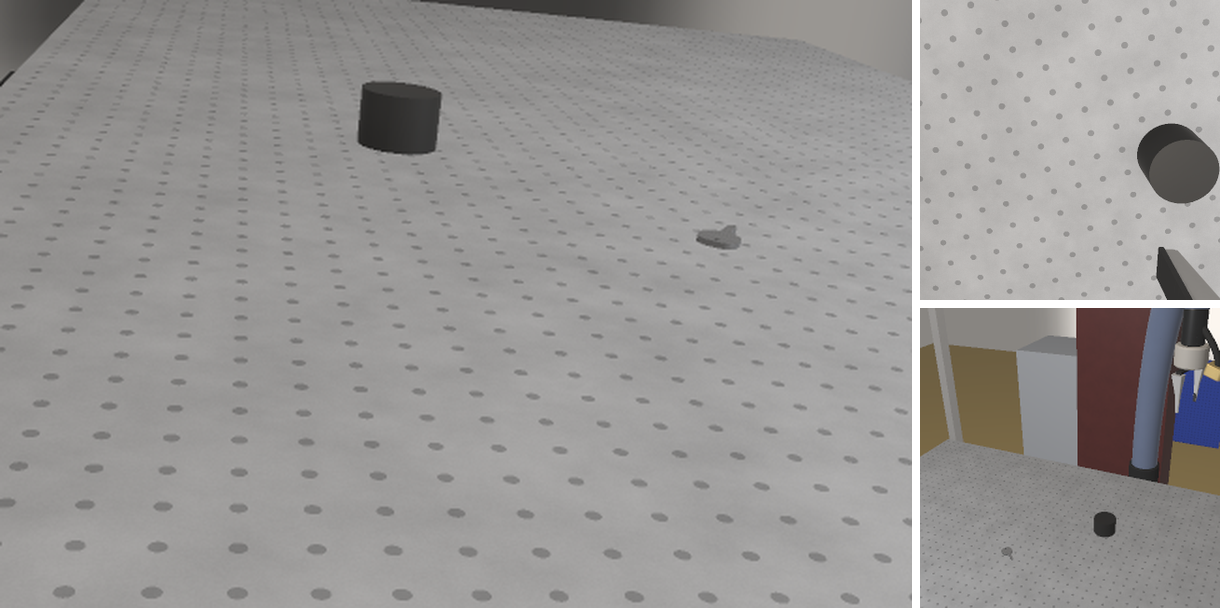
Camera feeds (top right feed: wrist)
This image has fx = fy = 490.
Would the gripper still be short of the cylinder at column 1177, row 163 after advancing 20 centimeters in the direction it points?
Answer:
yep
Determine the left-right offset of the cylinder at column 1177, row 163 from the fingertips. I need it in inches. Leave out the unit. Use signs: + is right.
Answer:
5.6
